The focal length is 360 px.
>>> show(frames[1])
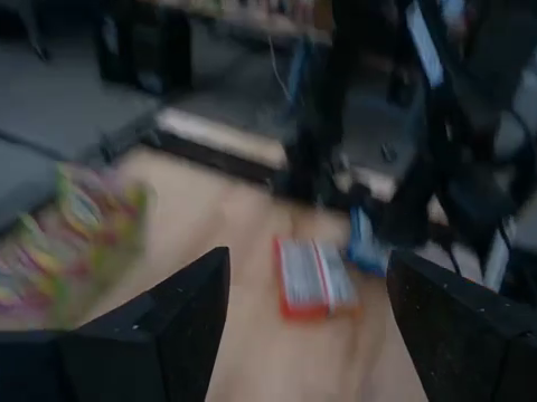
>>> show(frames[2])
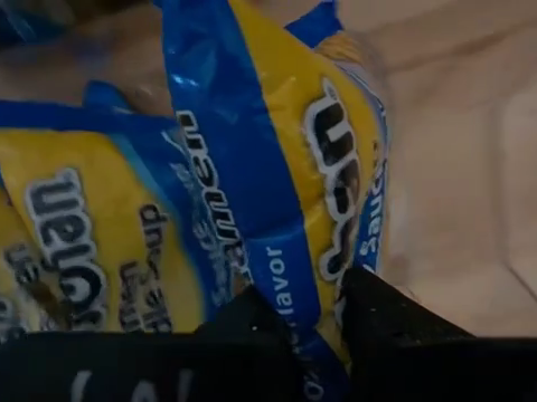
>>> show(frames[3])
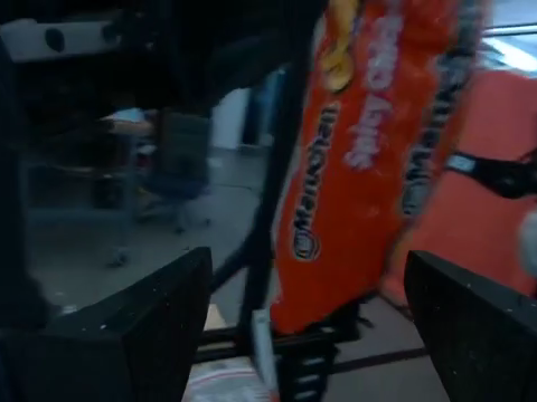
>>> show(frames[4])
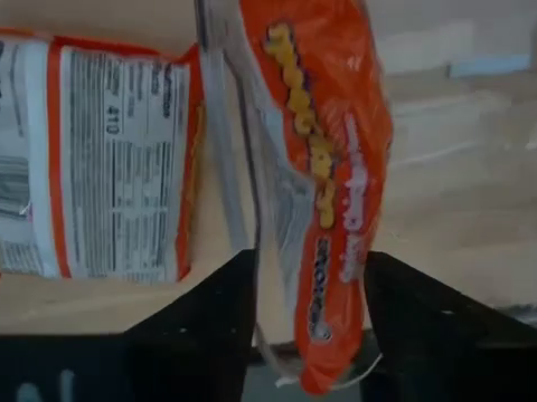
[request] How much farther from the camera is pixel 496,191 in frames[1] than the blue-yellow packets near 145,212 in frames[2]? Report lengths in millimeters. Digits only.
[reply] 309
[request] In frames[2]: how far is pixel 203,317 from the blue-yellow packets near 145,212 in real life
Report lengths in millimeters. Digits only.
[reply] 42
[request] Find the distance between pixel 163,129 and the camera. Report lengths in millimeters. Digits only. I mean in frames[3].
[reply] 3400
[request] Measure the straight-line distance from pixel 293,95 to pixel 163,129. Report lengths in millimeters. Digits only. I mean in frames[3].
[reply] 3081
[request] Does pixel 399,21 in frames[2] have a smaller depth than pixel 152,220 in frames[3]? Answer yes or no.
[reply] yes
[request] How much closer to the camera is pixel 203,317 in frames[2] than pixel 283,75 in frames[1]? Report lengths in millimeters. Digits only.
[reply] 3566
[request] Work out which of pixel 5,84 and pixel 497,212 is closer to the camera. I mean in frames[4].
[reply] pixel 5,84
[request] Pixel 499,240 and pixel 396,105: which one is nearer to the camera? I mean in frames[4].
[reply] pixel 396,105
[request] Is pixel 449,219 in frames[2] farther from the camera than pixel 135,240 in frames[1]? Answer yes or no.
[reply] no
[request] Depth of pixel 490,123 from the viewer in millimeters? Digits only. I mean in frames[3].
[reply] 2112
